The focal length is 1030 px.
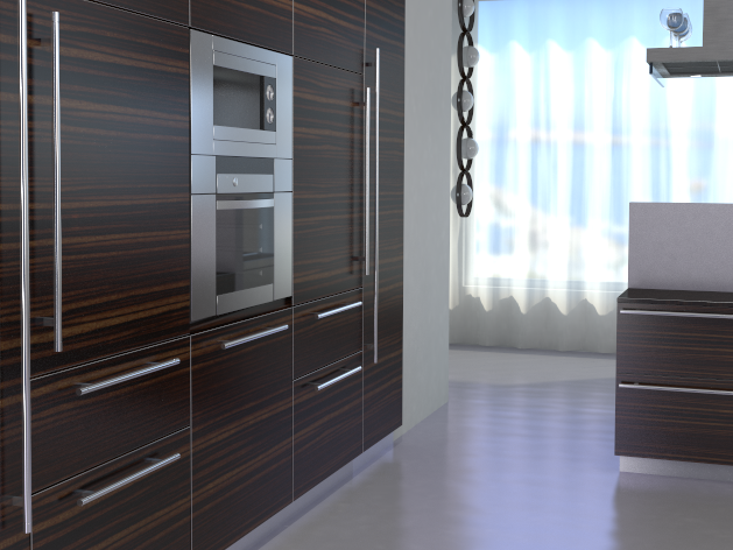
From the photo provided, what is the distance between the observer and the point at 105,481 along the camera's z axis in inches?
119

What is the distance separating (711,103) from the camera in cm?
790

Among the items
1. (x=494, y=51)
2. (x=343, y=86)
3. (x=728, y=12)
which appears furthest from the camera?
(x=494, y=51)

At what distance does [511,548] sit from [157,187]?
196cm

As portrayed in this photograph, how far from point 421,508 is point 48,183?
2407mm

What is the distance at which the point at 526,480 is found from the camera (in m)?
4.88

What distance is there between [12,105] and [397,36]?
2.99 metres

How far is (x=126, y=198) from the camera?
3047mm

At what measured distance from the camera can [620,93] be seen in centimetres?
813

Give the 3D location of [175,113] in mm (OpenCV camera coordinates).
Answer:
(-604, -511, 3277)

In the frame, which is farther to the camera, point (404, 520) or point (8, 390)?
point (404, 520)

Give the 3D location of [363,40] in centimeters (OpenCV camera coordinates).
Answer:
(-2, -110, 479)

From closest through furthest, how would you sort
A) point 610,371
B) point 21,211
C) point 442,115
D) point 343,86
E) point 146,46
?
1. point 21,211
2. point 146,46
3. point 343,86
4. point 442,115
5. point 610,371

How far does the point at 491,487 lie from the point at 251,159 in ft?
6.52

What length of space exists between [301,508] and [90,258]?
1.94 m

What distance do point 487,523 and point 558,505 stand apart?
41cm

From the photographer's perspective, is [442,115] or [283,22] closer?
[283,22]

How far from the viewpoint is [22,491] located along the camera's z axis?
103 inches

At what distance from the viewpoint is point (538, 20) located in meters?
8.29

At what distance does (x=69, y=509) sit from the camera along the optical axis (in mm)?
2866

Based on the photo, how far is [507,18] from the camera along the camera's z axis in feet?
27.6

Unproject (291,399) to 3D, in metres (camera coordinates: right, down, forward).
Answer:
(-0.30, 0.50, 4.20)

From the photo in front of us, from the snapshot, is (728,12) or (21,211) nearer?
(21,211)
